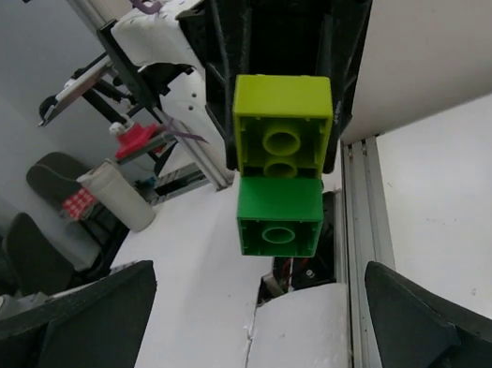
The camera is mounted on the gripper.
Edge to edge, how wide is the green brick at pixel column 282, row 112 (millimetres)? ~32 millimetres
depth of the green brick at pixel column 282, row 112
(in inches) ~4.7 inches
